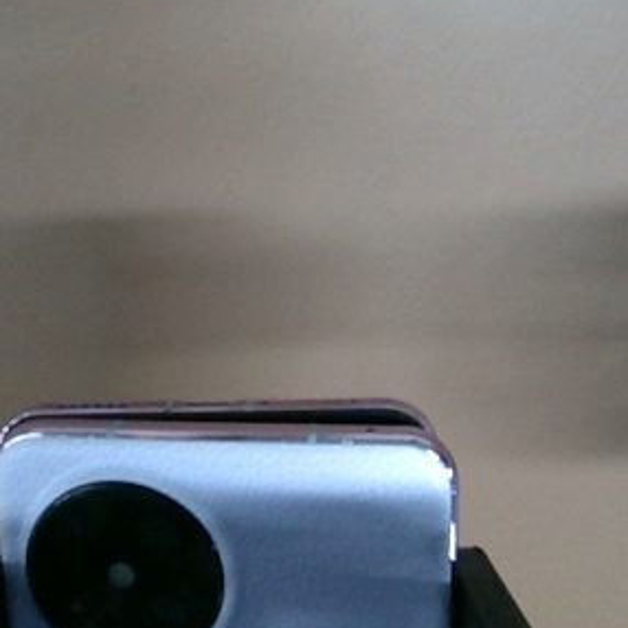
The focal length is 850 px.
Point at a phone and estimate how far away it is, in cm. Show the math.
Pixel: (229, 569)
Endpoints: (7, 591), (449, 591)
Span in the image = 449 − 7 = 442 px
Physical span ≈ 6.9 cm
Distance = focal length × physical span ÷ span in the image = 850 × 6.9 ÷ 442 = 13.3 cm
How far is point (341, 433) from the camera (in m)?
0.125
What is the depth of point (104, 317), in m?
0.278
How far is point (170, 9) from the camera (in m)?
0.244
